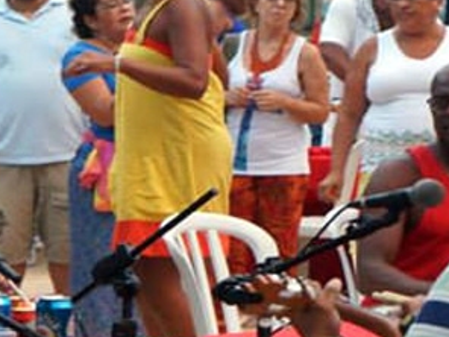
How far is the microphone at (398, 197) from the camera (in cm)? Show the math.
Opposite edges: (352, 207), (437, 182)
Physical span parallel to the image plane ≈ 18.2 cm
Apparent span = √((437 - 352)² + (207 - 182)²) = 89 px
Focal length ≈ 2060 px
Depth = focal length · physical span / apparent span = 2060 · 18.2 / 89 = 421.3 cm
